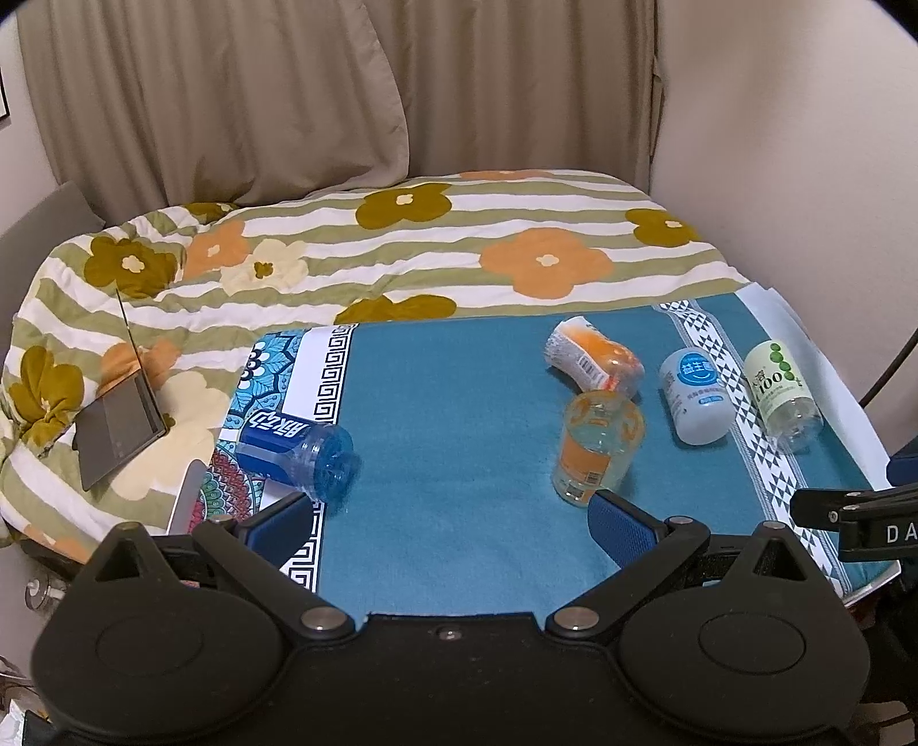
Is the orange-labelled cup at <594, 359> narrower than 3cm or not? No.
If the robot picked up the green-dotted cup at <784, 396>, which horizontal direction would it need to carry it to reach the blue cup at <296, 454>? Left.
The teal cloth at <459, 436> is the destination. Which way should the blue cup at <296, 454> be pushed: left or right? Right.
To get to the green-dotted cup at <784, 396>, must the orange-labelled cup at <594, 359> move right or left in the picture? Right.
State whether the teal cloth at <459, 436> lies to the right or left of the blue label as seen in the image. Left.
